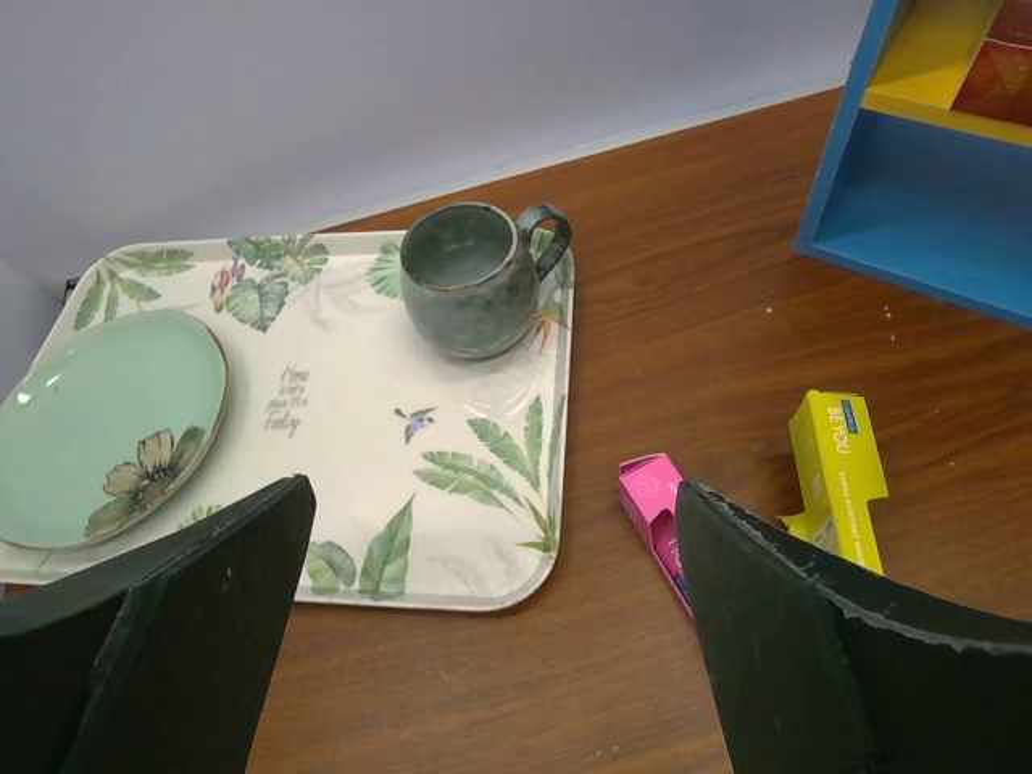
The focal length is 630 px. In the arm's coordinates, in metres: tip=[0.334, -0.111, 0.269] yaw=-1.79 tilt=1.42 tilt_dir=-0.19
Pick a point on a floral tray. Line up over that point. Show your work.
Floral tray: at (428, 452)
Where the gripper would land: (575, 672)
Error right in the image: about -0.096 m
Error up in the image: about 0.142 m
Image right, in the arm's axes = (cos(yaw), sin(yaw)) = (cos(-1.79), sin(-1.79)) = (-0.217, -0.976)
Image up, in the arm's axes = (-sin(yaw), cos(yaw)) = (0.976, -0.217)
Move = error right * image right + error up * image up = -0.096 * (-0.217, -0.976) + 0.142 * (0.976, -0.217) = (0.159, 0.063) m
New position = tip + move = (0.334, -0.111) + (0.159, 0.063) = (0.493, -0.048) m
Distance to move = sqrt(0.159^2 + 0.063^2) = 0.171 m
Lined up before the move (within 0.02 m)? 0.171 >= 0.02, so no
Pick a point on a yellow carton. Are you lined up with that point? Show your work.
Yellow carton: at (832, 434)
Where the gripper would land: (575, 672)
Error right in the image: about 0.148 m
Error up in the image: about 0.103 m
Image right, in the arm's axes = (cos(yaw), sin(yaw)) = (cos(-1.79), sin(-1.79)) = (-0.217, -0.976)
Image up, in the arm's axes = (-sin(yaw), cos(yaw)) = (0.976, -0.217)
Move = error right * image right + error up * image up = 0.148 * (-0.217, -0.976) + 0.103 * (0.976, -0.217) = (0.068, -0.167) m
New position = tip + move = (0.334, -0.111) + (0.068, -0.167) = (0.402, -0.278) m
Distance to move = sqrt(0.068^2 + (-0.167)^2) = 0.180 m
Lined up (within 0.02 m)? 0.180 >= 0.02, so no
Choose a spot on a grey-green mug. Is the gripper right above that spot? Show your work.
Grey-green mug: at (486, 253)
Where the gripper would land: (575, 672)
Error right in the image: about -0.046 m
Error up in the image: about 0.262 m
Image right, in the arm's axes = (cos(yaw), sin(yaw)) = (cos(-1.79), sin(-1.79)) = (-0.217, -0.976)
Image up, in the arm's axes = (-sin(yaw), cos(yaw)) = (0.976, -0.217)
Move = error right * image right + error up * image up = -0.046 * (-0.217, -0.976) + 0.262 * (0.976, -0.217) = (0.266, -0.012) m
New position = tip + move = (0.334, -0.111) + (0.266, -0.012) = (0.600, -0.123) m
Distance to move = sqrt(0.266^2 + (-0.012)^2) = 0.266 m
Lined up (within 0.02 m)? 0.266 >= 0.02, so no
